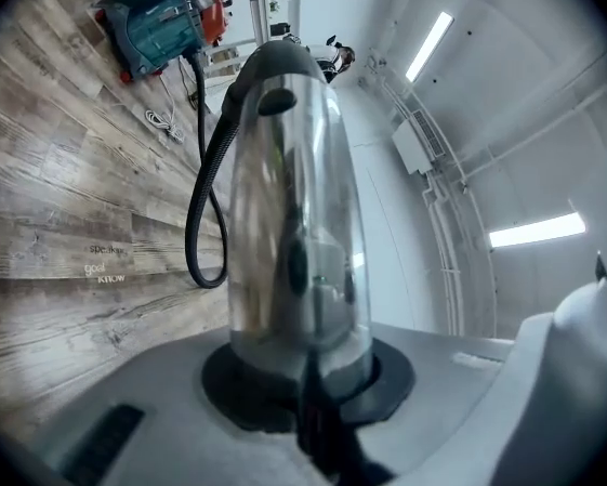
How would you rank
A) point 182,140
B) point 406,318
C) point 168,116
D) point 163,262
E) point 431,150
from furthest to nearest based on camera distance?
point 406,318, point 431,150, point 182,140, point 168,116, point 163,262

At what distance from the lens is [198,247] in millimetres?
770

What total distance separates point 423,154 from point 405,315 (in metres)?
2.752

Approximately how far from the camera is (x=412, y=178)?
2.748m

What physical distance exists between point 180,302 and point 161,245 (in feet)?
0.761

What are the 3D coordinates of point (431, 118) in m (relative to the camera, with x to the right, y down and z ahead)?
(2.009, -1.898, 1.767)

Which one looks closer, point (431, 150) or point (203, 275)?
point (203, 275)

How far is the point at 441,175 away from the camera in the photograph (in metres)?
2.195

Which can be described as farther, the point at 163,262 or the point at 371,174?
the point at 371,174

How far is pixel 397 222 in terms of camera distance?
2.679 meters

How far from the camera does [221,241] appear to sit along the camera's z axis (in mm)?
1083

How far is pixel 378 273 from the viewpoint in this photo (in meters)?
2.575

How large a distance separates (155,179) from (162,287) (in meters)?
0.435

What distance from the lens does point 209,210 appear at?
99.6cm

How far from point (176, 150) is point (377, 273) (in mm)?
2862

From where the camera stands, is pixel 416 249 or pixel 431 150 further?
pixel 416 249

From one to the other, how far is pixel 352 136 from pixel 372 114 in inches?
36.94

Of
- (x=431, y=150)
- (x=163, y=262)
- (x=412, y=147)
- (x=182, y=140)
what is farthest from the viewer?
(x=412, y=147)

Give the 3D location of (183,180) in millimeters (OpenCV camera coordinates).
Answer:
(-642, -330, 719)

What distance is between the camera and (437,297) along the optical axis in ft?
8.552

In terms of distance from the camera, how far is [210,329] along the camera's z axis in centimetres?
67.1

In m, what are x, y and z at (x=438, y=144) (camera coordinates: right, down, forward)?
(2.107, -1.485, 1.864)

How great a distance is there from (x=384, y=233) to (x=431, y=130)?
74.09 inches
